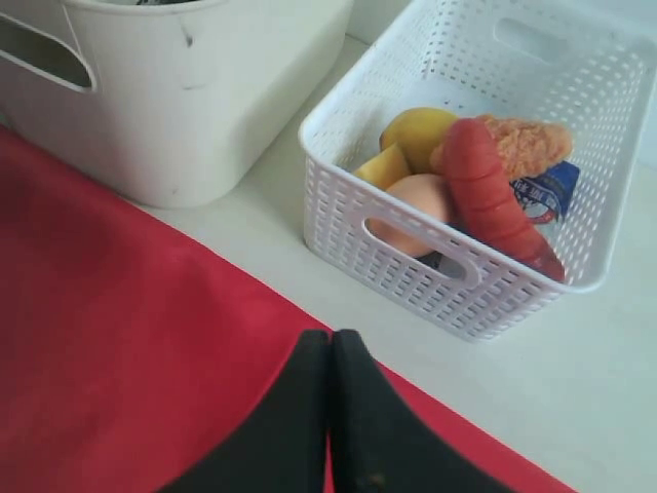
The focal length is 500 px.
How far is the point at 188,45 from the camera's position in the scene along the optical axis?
0.198 meters

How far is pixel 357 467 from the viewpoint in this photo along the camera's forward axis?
0.215 feet

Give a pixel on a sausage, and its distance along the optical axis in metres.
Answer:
[489, 190], 0.242 metres

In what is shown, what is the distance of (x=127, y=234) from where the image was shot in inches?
11.08

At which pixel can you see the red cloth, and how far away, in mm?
(114,339), 251 mm

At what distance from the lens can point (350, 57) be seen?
41.0 cm

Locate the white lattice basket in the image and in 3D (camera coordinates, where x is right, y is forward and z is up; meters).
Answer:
(411, 257), at (0.042, 0.249, -0.015)

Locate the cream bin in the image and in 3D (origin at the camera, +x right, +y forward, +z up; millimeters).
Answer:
(194, 93), at (-58, 221, 58)

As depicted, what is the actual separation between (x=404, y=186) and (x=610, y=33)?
18.3 centimetres

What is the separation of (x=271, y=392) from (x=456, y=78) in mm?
359

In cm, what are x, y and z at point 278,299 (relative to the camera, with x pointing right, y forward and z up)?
(-2.6, 27.3, -3.9)

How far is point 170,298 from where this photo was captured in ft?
0.875

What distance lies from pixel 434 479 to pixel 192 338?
8.34 inches

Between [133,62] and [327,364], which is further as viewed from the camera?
[133,62]

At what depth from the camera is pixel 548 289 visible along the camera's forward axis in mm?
209

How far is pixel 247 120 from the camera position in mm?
272

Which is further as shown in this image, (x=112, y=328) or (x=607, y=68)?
(x=607, y=68)

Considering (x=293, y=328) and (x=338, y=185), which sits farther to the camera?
(x=293, y=328)

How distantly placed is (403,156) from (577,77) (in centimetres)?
15.2

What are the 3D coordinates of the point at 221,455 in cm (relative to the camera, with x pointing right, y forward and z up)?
(-1.4, 6.9, -3.1)

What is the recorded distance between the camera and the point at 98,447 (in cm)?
22.5
